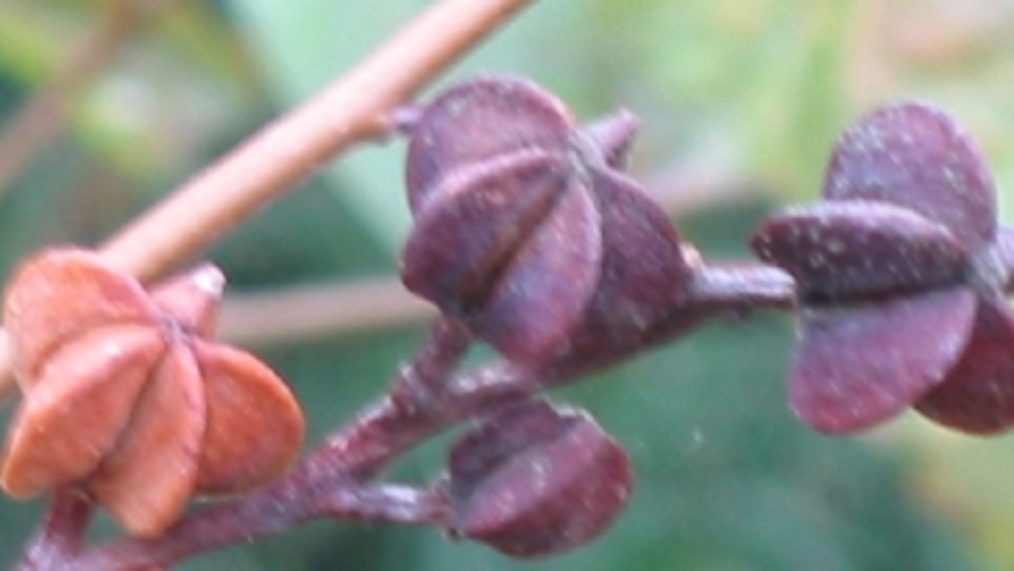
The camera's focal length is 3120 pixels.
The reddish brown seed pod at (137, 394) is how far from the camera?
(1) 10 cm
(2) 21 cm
1
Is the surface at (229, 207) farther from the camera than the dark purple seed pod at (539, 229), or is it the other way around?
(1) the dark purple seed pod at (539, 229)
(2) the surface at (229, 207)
2
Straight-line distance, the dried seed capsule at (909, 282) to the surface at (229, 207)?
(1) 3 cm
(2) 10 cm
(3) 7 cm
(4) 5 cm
1
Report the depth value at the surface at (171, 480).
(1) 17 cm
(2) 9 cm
2
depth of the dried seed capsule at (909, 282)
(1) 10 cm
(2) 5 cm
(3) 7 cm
1
